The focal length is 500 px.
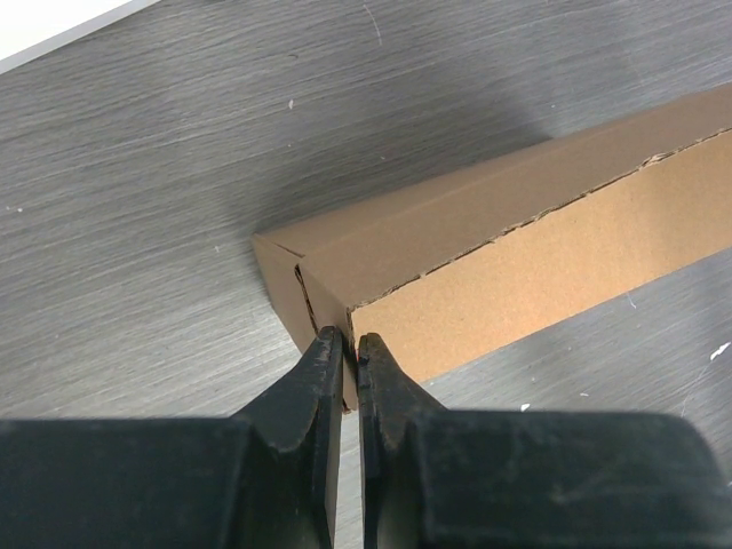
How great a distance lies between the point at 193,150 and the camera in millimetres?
326

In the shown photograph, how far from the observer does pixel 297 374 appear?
102mm

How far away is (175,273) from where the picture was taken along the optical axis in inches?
13.15

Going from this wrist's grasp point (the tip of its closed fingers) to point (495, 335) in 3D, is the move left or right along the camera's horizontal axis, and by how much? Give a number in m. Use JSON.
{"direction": "right", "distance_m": 0.060}

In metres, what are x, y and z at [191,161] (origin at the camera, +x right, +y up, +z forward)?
(-0.116, 0.075, 0.327)

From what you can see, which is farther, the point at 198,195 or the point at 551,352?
the point at 551,352

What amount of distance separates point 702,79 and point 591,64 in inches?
4.88

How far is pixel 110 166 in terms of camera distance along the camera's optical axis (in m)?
0.31

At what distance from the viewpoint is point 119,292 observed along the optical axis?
325mm

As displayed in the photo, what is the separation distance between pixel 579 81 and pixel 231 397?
37.4 centimetres

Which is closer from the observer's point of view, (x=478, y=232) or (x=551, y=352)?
(x=478, y=232)

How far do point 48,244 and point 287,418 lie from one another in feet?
0.98

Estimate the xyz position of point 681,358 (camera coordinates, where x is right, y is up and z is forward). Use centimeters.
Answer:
(31.3, -8.4, 49.4)

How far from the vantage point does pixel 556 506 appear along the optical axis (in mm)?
30

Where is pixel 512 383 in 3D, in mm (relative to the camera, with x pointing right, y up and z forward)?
(128, -96, 435)

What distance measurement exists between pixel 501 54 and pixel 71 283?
35.2cm

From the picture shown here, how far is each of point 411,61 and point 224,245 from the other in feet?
0.62

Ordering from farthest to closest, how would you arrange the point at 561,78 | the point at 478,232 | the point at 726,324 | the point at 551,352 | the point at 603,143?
the point at 726,324
the point at 551,352
the point at 561,78
the point at 603,143
the point at 478,232

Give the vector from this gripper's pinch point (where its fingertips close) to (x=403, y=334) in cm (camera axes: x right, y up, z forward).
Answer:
(2.0, -0.4, 4.1)

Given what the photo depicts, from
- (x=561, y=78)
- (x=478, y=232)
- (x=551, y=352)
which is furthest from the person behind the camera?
(x=551, y=352)

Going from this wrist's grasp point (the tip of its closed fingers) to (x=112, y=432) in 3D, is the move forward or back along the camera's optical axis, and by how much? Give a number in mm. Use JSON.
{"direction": "back", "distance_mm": 117}

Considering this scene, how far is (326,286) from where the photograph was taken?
154mm

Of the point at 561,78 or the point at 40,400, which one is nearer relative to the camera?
the point at 40,400

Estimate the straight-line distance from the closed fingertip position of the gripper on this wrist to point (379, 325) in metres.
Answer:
0.04

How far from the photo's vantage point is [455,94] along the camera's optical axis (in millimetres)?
378

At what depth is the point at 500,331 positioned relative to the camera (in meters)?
0.21

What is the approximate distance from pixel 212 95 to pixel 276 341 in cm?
17.6
